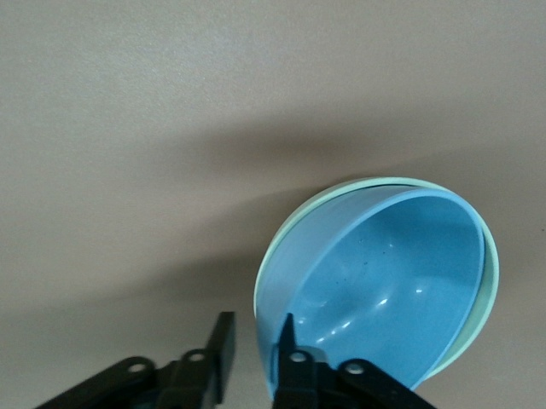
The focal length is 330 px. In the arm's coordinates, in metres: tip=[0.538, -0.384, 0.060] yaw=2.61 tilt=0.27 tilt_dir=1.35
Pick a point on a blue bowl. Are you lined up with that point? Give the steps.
Blue bowl: at (392, 273)
Where the gripper would land: (254, 333)
Offset right in the image ~ 0.088 m
Offset up in the image ~ 0.004 m
Image right, in the arm's axes = (cos(yaw), sin(yaw)) = (cos(2.61), sin(2.61)) = (-0.862, 0.507)
Image up, in the arm's axes = (-sin(yaw), cos(yaw)) = (-0.507, -0.862)
Move = offset right * image right + offset up * image up = 0.088 * (-0.862, 0.507) + 0.004 * (-0.507, -0.862) = (-0.078, 0.041) m
Target = tip + move = (0.538, -0.384) + (-0.078, 0.041) = (0.460, -0.343) m
Length of the move = sqrt((-0.078)**2 + 0.041**2) = 0.088 m
Lined up (within 0.02 m)? 0.088 >= 0.02, so no
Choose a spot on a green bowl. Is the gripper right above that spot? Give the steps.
Green bowl: at (487, 299)
Where the gripper would land: (254, 333)
Offset right in the image ~ 0.131 m
Offset up in the image ~ 0.000 m
Image right, in the arm's axes = (cos(yaw), sin(yaw)) = (cos(2.61), sin(2.61)) = (-0.862, 0.507)
Image up, in the arm's axes = (-sin(yaw), cos(yaw)) = (-0.507, -0.862)
Move = offset right * image right + offset up * image up = 0.131 * (-0.862, 0.507) + 0.000 * (-0.507, -0.862) = (-0.113, 0.066) m
Target = tip + move = (0.538, -0.384) + (-0.113, 0.066) = (0.425, -0.318) m
Length of the move = sqrt((-0.113)**2 + 0.066**2) = 0.131 m
Lined up (within 0.02 m)? 0.131 >= 0.02, so no
